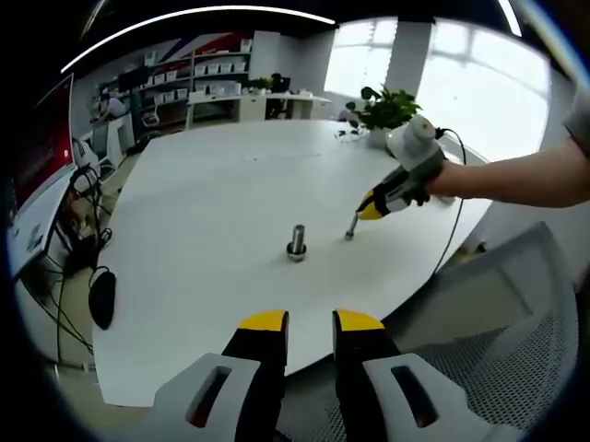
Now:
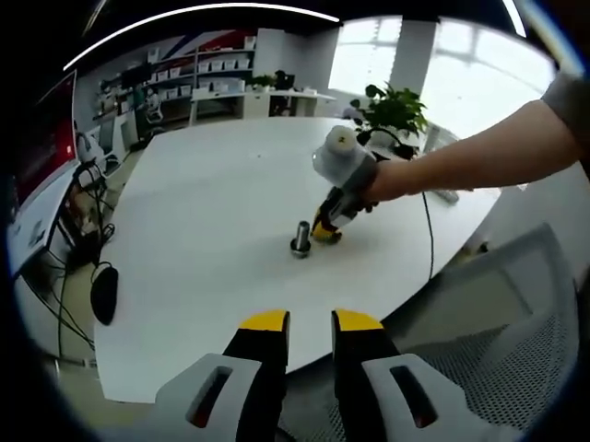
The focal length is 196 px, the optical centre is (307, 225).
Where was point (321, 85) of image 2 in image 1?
[316, 87]
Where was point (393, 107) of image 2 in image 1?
[388, 109]
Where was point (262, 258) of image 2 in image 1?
[259, 261]
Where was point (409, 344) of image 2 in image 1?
[408, 346]
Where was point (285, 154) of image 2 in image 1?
[281, 157]
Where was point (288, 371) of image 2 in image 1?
[288, 372]
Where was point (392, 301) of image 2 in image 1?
[389, 302]
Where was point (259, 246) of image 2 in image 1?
[257, 249]
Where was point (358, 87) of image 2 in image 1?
[353, 90]
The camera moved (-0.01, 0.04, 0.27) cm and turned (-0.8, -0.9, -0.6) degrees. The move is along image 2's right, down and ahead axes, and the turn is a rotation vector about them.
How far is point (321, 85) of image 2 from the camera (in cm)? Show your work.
In image 1: (316, 87)
Lens distortion: too large to triangulate
Depth ~ 372.2 cm
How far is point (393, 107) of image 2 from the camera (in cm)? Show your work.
In image 1: (388, 109)
Lens distortion: too large to triangulate
Depth ~ 78.1 cm
